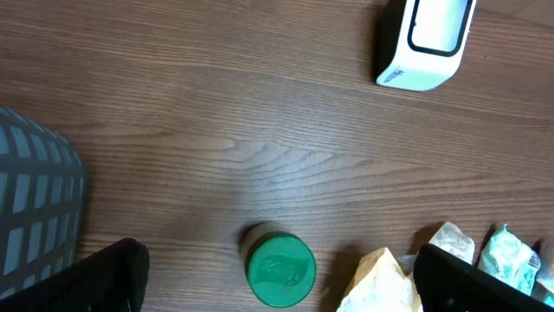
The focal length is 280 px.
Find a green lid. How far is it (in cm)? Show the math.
Location: (281, 264)
Edges: (251, 286), (313, 255)
Span in the image = √((313 − 251)² + (286 − 255)²) = 69 px
Actual span ≈ 6.3 cm
Depth = focal length × actual span / span in the image = 280 × 6.3 / 69 = 25.6 cm
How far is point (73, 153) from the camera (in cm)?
26.9
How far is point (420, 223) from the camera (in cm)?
38.5
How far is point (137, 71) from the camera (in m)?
0.329
